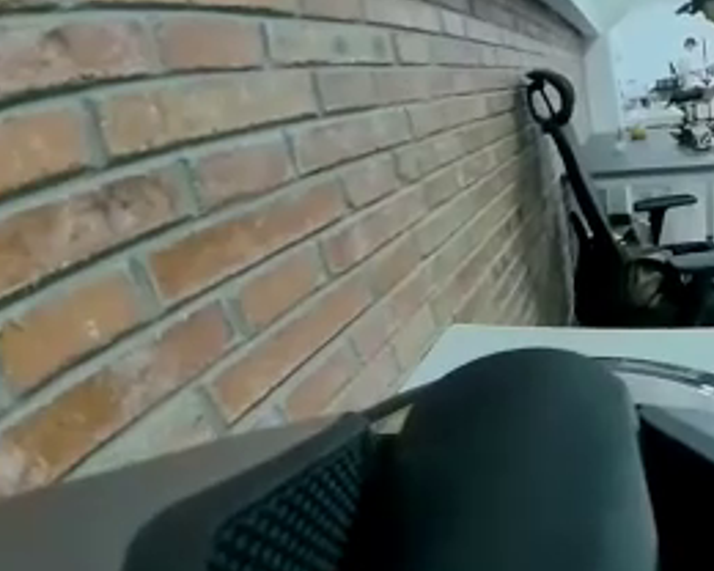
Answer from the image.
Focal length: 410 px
depth at the spot at pixel [481, 6]: 80.5 cm
the spot at pixel [649, 267] depth: 93.8 cm
the spot at pixel [284, 61] camera distance: 41.1 cm
the spot at pixel [473, 418] depth: 10.5 cm
lens-to-spot at pixel [624, 168] distance: 131.4 cm
the spot at pixel [177, 286] camera distance: 34.9 cm
the spot at pixel [481, 6] / the spot at pixel [649, 267] distance: 83.0 cm
